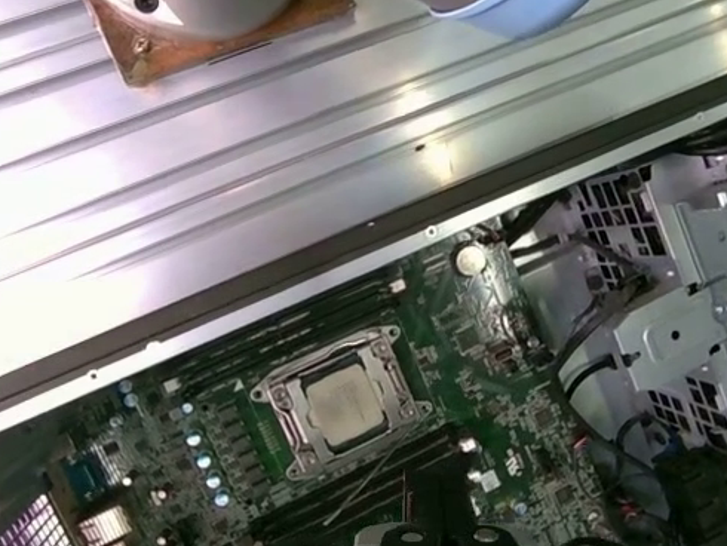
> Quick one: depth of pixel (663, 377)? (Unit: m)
About 0.330 metres.
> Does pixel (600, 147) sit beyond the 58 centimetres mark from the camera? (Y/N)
N
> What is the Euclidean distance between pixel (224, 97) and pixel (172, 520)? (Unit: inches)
Approximately 10.6 inches.
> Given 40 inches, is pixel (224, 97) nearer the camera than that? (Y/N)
Y
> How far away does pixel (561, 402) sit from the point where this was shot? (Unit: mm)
Approximately 405 millimetres.
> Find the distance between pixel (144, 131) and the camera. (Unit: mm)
386 millimetres, roughly.
